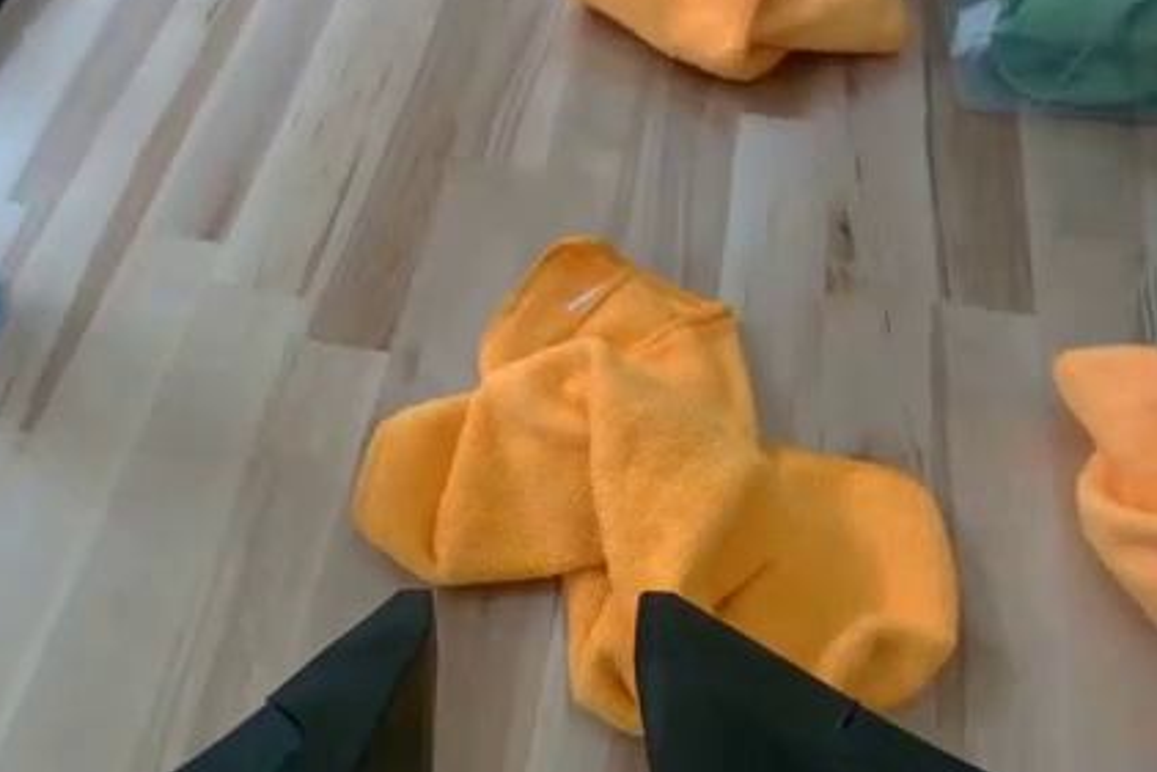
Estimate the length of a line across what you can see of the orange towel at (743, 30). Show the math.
Actual size ≈ 13.7 cm
Endpoints: (633, 30), (908, 30)
Size in the image = 908 − 633 = 275 px
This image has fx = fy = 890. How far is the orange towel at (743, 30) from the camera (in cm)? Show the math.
Depth = focal length × actual size / size in the image = 890 × 13.7 / 275 = 44.3 cm
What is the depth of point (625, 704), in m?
0.292
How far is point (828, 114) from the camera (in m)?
0.434
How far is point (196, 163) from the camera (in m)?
0.433
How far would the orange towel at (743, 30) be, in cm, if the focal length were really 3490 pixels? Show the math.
Depth = focal length × actual size / size in the image = 3490 × 13.7 / 275 = 173.9 cm
